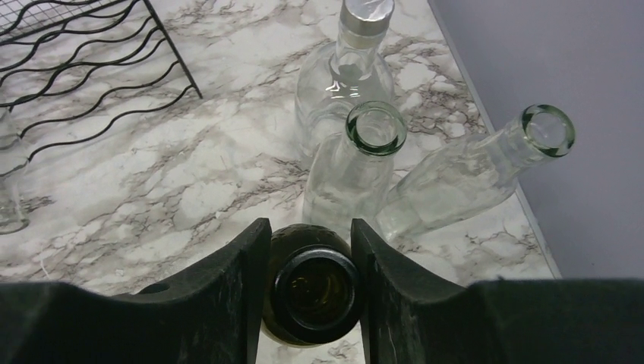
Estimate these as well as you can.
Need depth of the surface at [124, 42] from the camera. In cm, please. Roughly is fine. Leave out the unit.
44
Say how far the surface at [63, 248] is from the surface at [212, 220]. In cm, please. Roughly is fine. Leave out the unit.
17
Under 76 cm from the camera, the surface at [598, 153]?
Yes
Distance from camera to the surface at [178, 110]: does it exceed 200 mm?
Yes
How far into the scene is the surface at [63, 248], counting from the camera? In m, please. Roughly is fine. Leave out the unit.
0.37
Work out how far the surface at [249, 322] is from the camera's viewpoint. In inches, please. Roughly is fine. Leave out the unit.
4
